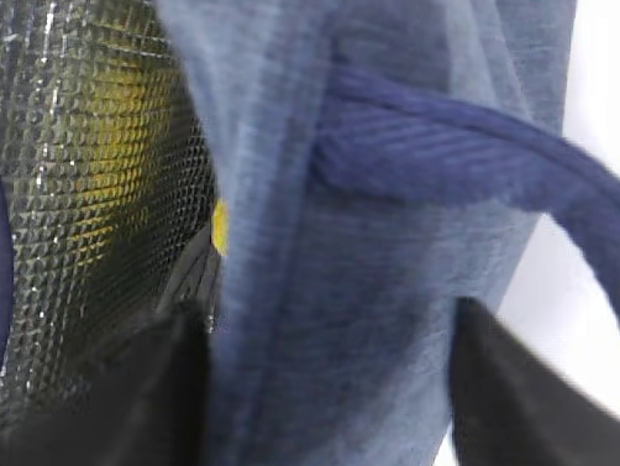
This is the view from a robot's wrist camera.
1. At what distance from the camera does the point at (537, 265) appear?
Approx. 23.8 cm.
2. i need the depth for the point at (537, 242)
Approx. 23.6 cm.
3. What's the camera's distance to the point at (573, 291)?
Approx. 23.2 cm.
